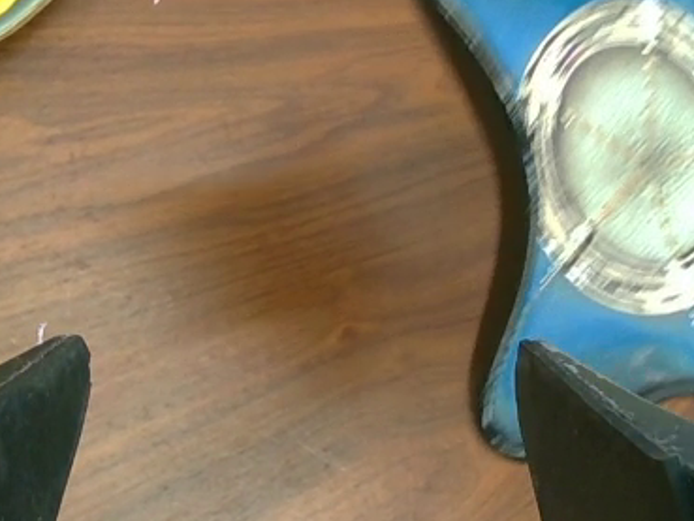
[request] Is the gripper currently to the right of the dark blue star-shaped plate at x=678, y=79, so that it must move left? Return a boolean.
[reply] False
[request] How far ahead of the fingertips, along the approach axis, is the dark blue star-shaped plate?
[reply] About 118 mm, forward only.
